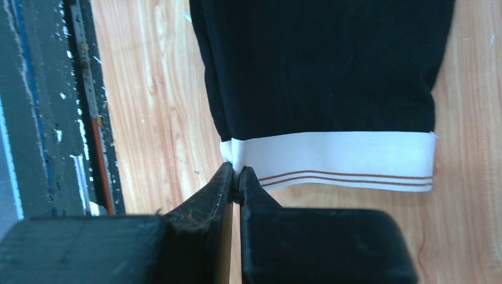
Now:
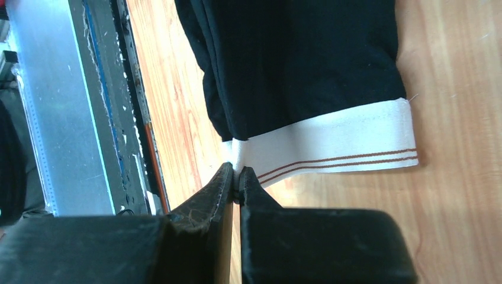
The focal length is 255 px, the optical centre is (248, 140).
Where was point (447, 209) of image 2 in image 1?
[448, 212]
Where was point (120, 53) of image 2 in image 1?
[64, 26]
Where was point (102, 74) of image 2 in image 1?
[26, 48]
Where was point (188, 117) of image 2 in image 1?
[170, 115]
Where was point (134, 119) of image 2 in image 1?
[79, 112]
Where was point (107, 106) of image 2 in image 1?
[31, 90]
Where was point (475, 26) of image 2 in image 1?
[482, 65]
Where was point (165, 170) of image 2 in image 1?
[125, 176]
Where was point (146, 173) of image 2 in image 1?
[92, 179]
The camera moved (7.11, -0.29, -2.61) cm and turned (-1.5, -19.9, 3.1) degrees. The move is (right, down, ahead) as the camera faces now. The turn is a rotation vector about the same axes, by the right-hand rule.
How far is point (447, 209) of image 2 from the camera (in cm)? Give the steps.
Match in image 1: (448, 212)
Lens distortion: small
Corrected for the turn = (448, 212) rotated by (1.5, 19.9, -3.1) degrees = (659, 219)
Shift in x = 659 - 447 = 212 px
Pixels from centre = 659 - 248 = 411 px
Depth = (focal length * move right - pixels from centre * move ahead) / shift = (255 * 7.11 - 411 * (-2.61)) / 212 = (1813.05 - (-1072.71)) / 212 = 2885.76 / 212 = 13.6 cm
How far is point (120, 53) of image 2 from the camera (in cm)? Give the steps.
Match in image 1: (64, 26)
Lens distortion: small
Corrected for the turn = (64, 26) rotated by (1.5, 19.9, -3.1) degrees = (169, 43)
Shift in x = 169 - 120 = 49 px
Pixels from centre = 169 - 248 = -79 px
Depth = (focal length * move right - pixels from centre * move ahead) / shift = (255 * 7.11 - (-79) * (-2.61)) / 49 = (1813.05 - 206.19) / 49 = 1606.86 / 49 = 32.8 cm
